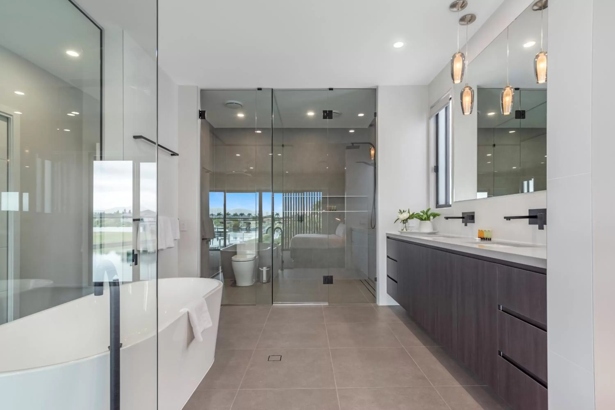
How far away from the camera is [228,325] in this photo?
2898 mm

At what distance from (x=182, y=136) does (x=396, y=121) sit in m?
2.73

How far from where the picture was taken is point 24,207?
141 cm

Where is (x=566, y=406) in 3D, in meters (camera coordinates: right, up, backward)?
(0.94, -0.73, -1.02)

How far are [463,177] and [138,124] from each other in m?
2.74

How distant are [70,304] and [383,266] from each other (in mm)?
2963

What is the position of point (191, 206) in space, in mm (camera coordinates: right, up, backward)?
(-1471, -25, -3576)

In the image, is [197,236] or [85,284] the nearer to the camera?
[85,284]

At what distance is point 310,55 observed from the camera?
283cm

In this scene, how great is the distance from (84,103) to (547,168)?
2.39 meters

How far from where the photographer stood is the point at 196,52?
2.80m

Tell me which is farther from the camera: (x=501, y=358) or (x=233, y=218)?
(x=233, y=218)

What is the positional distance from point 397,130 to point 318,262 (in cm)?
197

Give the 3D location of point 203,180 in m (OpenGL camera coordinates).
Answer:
(-1.34, 0.31, -3.65)

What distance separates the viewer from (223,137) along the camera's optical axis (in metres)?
3.71

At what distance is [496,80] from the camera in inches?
88.8

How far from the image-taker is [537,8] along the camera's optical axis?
1.88 meters

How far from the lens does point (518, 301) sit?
1.30 m

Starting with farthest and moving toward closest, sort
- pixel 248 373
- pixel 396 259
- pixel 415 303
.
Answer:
pixel 396 259, pixel 415 303, pixel 248 373

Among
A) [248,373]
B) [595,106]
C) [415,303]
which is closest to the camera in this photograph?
[595,106]

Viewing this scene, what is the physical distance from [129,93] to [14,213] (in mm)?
939

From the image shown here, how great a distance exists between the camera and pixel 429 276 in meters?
2.28
